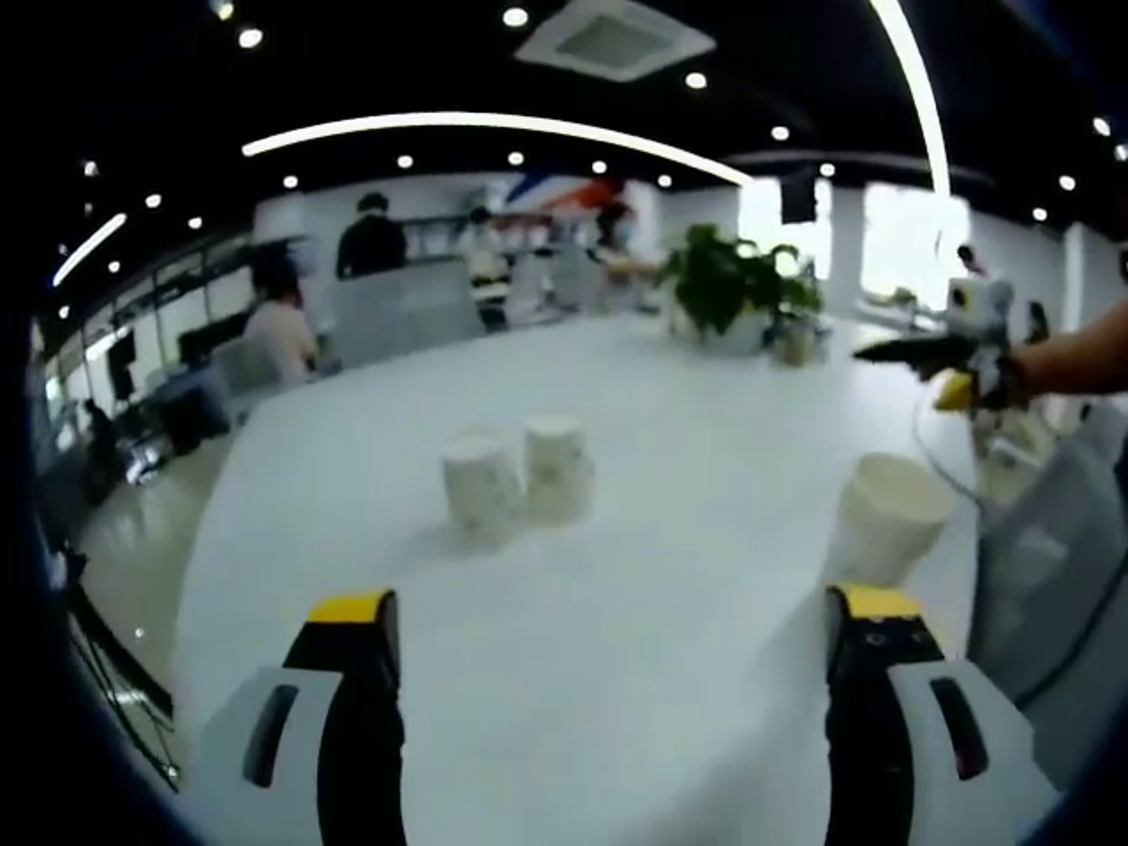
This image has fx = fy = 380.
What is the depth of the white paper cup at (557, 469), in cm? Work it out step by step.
Physical size: about 5.6 cm
Opposite edges: (526, 469), (593, 469)
Apparent size = 593 - 526 = 67 px
Depth = focal length * physical size / apparent size = 380 * 5.6 / 67 = 31.8 cm
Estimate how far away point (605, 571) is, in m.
0.265
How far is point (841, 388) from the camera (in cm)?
61.7
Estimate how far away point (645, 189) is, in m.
5.746
